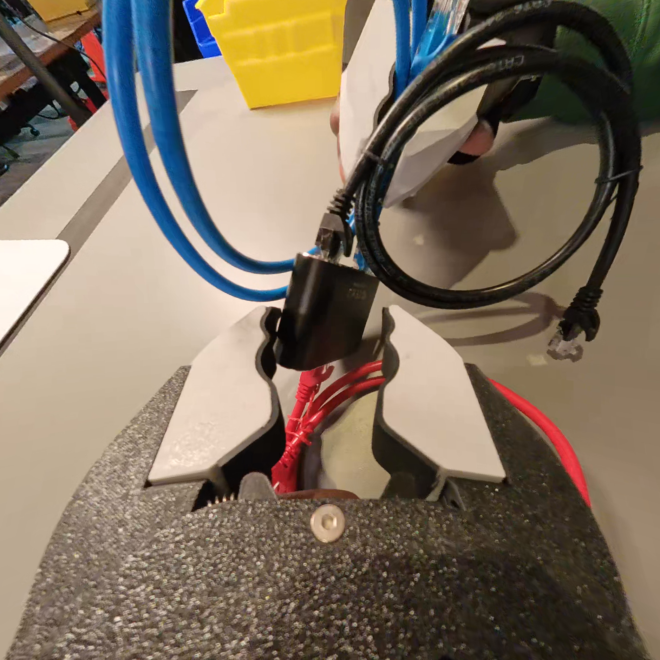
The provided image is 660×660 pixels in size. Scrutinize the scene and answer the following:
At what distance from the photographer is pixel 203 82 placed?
18.53 inches

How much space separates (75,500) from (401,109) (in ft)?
0.491

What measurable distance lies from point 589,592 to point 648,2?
0.340m

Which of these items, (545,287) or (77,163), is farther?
(77,163)

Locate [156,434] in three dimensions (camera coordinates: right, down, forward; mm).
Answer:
(-42, 25, 69)

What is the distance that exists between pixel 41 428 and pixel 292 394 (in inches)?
7.40

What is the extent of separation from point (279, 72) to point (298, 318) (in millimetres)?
384

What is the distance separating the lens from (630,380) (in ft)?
0.510

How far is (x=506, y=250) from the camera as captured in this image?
0.210 m

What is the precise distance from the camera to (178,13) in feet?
4.852

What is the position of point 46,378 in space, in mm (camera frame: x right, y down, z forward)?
(-226, 39, 227)

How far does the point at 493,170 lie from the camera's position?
0.253 m

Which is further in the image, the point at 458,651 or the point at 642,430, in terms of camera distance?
the point at 642,430

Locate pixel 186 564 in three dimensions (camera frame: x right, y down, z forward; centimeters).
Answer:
(-2.3, 3.7, 4.5)

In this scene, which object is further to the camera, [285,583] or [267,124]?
[267,124]

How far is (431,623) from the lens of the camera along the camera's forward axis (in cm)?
3.9

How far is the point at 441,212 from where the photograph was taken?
0.239 meters

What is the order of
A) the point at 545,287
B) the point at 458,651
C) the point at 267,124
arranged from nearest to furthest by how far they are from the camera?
the point at 458,651 < the point at 545,287 < the point at 267,124

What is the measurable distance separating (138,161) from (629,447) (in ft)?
0.784

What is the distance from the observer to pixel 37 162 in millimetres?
2572

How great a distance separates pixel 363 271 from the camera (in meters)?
0.141

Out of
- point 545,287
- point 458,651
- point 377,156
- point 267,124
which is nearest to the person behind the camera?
point 458,651

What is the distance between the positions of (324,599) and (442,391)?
56 mm
